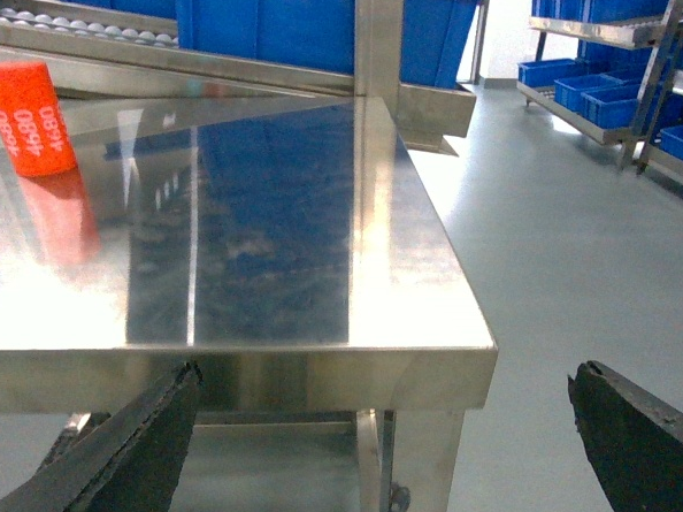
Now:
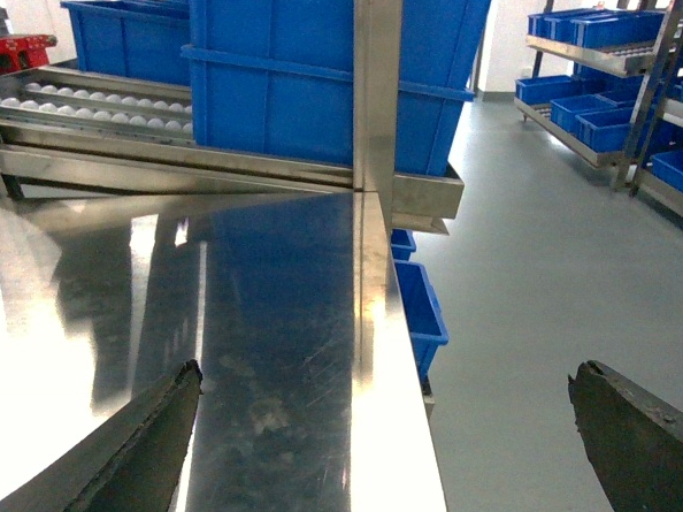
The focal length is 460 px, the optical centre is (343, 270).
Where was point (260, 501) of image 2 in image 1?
[230, 312]
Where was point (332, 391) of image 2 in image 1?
[329, 225]
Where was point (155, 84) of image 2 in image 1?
[142, 16]
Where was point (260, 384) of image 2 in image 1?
[239, 220]
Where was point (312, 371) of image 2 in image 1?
[304, 211]
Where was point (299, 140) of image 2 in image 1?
[295, 47]
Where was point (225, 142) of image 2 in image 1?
[214, 49]
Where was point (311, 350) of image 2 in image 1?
[303, 196]
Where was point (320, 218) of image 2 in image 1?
[317, 112]
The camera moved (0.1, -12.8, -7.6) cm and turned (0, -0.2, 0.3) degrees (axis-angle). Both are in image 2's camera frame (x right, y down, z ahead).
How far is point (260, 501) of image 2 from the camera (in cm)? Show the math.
Same point in image 1: (230, 312)
Lens distortion: small
Without the rotation = (230, 312) rotated by (0, 0.2, -0.3) degrees = (232, 313)
Disparity in y = 313 - 501 = -188 px
Pixels from centre = 313 - 270 = 43 px
Depth = (focal length × move down - pixels from centre × move ahead) / disparity = (460 × (-12.8) - 43 × (-7.6)) / (-188) = (-5888 - (-326.8)) / (-188) = -5561.2 / (-188) = 29.6 cm
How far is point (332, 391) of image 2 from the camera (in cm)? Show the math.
Same point in image 1: (329, 225)
Lens distortion: small
Without the rotation = (329, 225) rotated by (0, 0.2, -0.3) degrees = (330, 225)
Disparity in y = 225 - 391 = -166 px
Pixels from centre = 225 - 270 = -45 px
Depth = (focal length × move down - pixels from centre × move ahead) / disparity = (460 × (-12.8) - (-45) × (-7.6)) / (-166) = (-5888 - 342) / (-166) = -6230 / (-166) = 37.5 cm
